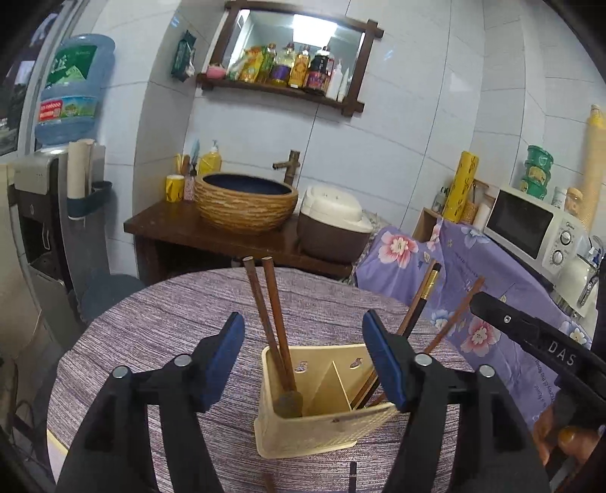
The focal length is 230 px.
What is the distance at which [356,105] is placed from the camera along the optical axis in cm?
87.3

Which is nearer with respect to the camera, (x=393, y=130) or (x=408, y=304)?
(x=408, y=304)

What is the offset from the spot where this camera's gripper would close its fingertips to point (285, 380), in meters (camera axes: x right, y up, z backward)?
(-0.016, -0.079, -0.057)

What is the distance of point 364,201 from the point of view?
1.12 meters

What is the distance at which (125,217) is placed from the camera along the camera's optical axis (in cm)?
66.6

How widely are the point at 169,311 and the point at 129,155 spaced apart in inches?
23.60

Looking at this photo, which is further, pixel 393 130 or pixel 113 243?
pixel 393 130

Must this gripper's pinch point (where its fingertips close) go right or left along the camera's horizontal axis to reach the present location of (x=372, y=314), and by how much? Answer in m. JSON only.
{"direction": "right", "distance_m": 0.034}

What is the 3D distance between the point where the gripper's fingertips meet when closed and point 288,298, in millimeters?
376

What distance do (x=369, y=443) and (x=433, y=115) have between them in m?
1.34

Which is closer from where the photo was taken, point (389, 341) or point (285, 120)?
point (389, 341)

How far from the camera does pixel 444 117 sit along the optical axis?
91.9cm

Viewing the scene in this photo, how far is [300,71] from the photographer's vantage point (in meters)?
0.75

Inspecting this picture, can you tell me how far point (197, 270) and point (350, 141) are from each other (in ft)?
2.96

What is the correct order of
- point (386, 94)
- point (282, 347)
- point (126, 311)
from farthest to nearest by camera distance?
1. point (386, 94)
2. point (126, 311)
3. point (282, 347)

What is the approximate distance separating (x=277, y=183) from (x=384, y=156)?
0.55 m

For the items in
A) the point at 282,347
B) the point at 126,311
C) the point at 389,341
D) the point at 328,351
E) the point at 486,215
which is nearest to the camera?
the point at 389,341

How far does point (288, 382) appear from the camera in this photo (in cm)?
18.9

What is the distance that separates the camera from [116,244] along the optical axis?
706mm

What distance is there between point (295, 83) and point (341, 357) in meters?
1.00

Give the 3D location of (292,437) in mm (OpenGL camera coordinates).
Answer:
(-10, -157, -154)

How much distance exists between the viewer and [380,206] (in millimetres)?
1141

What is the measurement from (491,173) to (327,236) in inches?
37.95

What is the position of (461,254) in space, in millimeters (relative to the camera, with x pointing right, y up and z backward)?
(662, 0, -816)

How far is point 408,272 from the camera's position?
715 mm

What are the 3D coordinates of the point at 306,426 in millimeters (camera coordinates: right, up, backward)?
(2, -128, -140)

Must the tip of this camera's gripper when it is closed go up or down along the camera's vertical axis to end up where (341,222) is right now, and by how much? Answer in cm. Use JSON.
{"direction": "up", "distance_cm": 12.3}
